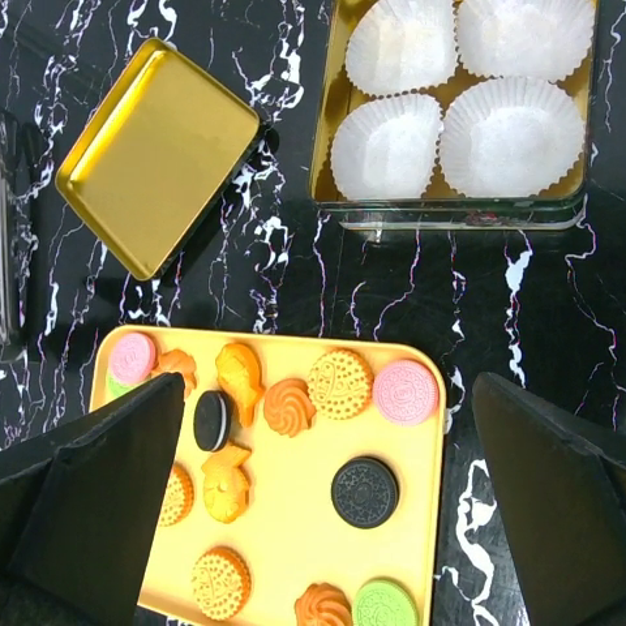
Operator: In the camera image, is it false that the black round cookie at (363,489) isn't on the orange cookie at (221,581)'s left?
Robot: No.
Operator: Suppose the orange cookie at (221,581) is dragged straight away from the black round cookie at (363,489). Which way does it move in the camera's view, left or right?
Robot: Left.
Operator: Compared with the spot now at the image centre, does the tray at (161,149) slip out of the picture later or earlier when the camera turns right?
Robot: Earlier.
